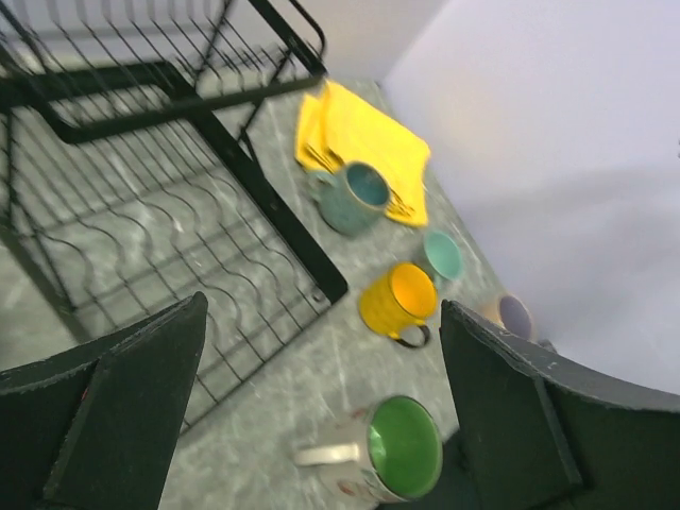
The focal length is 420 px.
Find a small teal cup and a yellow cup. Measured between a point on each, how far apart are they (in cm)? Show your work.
Small teal cup: at (351, 196), depth ≈ 61.5 cm
Yellow cup: at (400, 300), depth ≈ 56.5 cm
Gap in the image plane ≈ 16.2 cm
Depth gap = 61.5 - 56.5 = 5.0 cm
Distance = √(gap in the image plane² + depth gap²) = √(16.2² + 5.0²) = 17.0 cm
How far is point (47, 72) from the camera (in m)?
0.452
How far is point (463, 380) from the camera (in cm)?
11.9
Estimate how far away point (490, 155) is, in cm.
86.7
